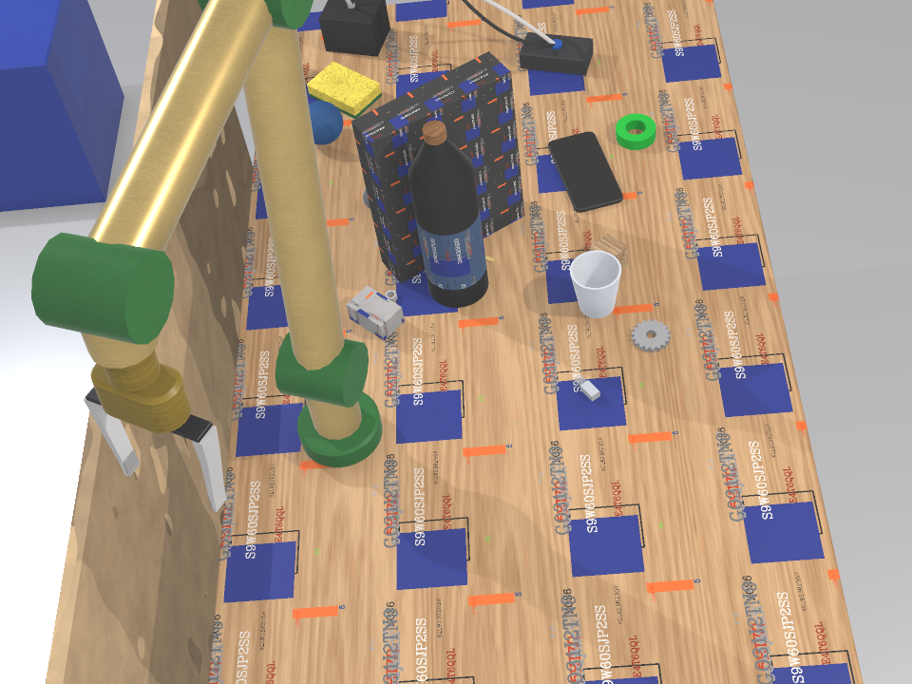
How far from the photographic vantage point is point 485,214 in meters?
2.069

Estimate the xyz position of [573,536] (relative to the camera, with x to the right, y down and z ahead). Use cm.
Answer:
(14.8, 24.5, 177.8)

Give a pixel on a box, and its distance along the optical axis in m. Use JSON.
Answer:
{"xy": [375, 313], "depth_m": 1.993}

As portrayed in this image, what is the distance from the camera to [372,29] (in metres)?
2.337

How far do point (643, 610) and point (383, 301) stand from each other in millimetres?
587

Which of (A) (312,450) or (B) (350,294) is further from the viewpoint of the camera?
(B) (350,294)

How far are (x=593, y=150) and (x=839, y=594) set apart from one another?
813mm

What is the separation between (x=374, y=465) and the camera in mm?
1875

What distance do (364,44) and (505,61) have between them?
0.788 feet

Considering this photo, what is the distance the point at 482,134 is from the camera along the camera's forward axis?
195.0cm

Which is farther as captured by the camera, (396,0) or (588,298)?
(396,0)

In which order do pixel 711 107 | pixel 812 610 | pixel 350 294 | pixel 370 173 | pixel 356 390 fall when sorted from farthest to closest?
pixel 711 107 → pixel 350 294 → pixel 370 173 → pixel 356 390 → pixel 812 610

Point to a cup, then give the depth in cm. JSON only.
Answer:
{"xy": [596, 282], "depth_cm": 200.3}

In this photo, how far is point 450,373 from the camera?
1956mm

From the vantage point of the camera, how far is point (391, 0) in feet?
11.375

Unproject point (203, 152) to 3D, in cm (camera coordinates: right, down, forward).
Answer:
(-23.4, -17.6, 130.6)

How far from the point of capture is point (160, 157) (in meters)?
1.274

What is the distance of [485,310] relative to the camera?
2019 millimetres

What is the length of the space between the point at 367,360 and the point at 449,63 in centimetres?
73.8
